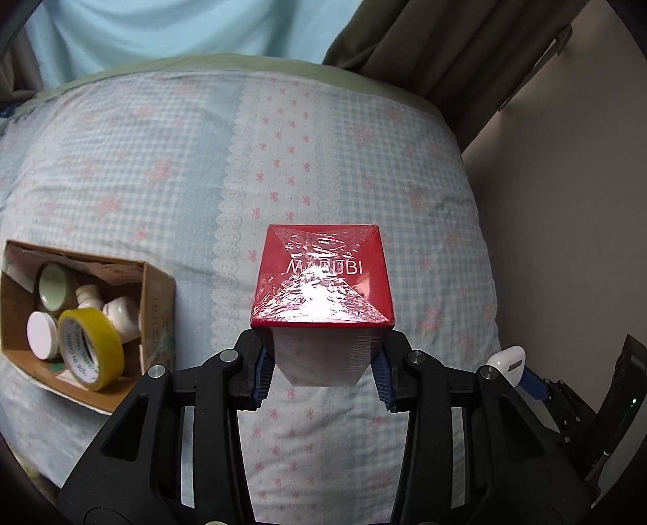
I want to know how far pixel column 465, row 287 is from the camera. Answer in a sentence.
Pixel column 465, row 287 sits about 39.8 cm away.
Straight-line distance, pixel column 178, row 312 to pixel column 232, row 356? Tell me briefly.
roughly 26.5 cm
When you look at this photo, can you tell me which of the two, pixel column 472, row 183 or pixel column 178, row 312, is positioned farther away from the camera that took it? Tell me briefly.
Probably pixel column 472, row 183.
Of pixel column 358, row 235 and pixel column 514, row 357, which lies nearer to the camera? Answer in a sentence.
Pretty sure it's pixel column 358, row 235.
